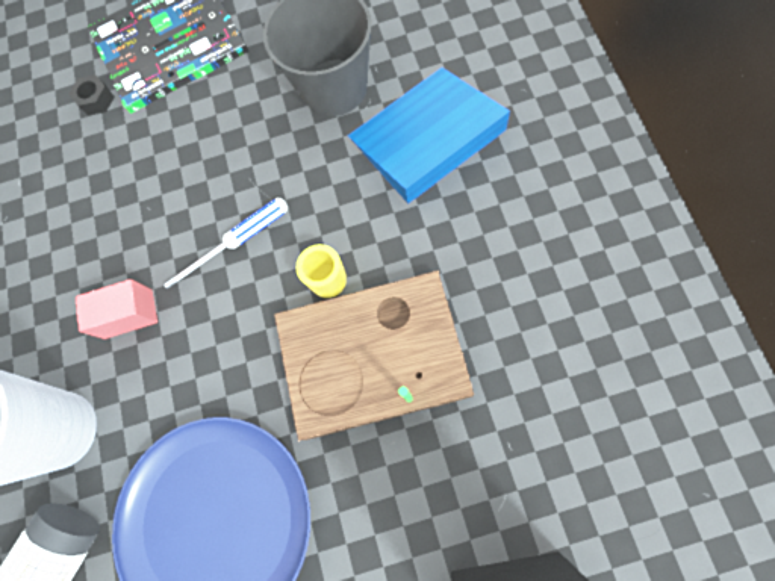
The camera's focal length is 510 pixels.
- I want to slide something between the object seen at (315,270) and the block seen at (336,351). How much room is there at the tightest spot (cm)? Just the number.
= 0.7
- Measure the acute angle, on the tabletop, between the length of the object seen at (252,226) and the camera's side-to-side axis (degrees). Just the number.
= 36
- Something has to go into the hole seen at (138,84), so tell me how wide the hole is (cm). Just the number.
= 1.5
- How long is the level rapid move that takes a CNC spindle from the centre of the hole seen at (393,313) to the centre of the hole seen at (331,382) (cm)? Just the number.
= 7.2
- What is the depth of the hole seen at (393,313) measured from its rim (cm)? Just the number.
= 1.6
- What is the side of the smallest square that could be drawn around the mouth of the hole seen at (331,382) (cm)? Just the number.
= 5.1
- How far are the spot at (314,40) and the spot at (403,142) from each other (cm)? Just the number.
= 13.2
